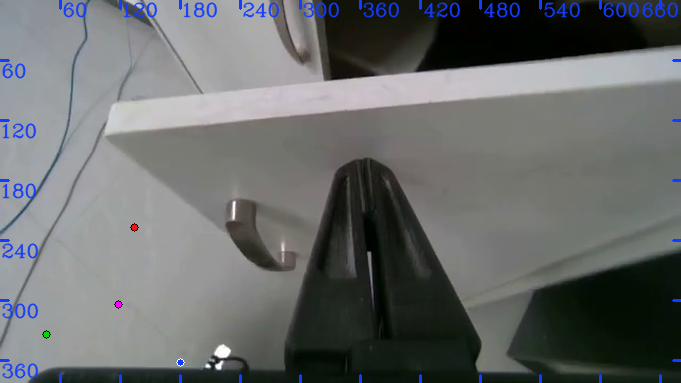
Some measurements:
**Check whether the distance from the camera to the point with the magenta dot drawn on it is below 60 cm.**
No

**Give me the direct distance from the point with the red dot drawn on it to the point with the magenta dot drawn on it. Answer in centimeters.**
About 22.0 cm

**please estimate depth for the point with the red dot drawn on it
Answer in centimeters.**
About 103.5 cm

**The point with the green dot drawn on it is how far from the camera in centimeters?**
About 94.9 cm

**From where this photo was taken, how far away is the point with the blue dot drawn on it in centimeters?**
About 89.2 cm

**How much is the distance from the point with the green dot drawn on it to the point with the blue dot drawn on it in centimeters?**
About 39.8 cm

